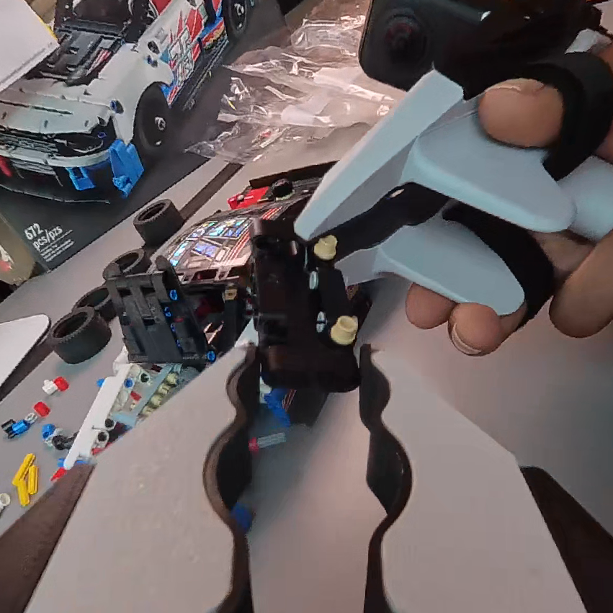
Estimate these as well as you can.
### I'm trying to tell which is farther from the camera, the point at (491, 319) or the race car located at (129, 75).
The race car located at (129, 75)

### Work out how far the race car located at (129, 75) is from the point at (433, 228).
~0.52 m

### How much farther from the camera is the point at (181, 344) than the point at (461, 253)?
~0.08 m

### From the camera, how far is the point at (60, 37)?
~0.59 m

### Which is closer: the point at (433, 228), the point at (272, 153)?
The point at (433, 228)

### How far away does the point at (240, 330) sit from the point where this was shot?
~0.28 m

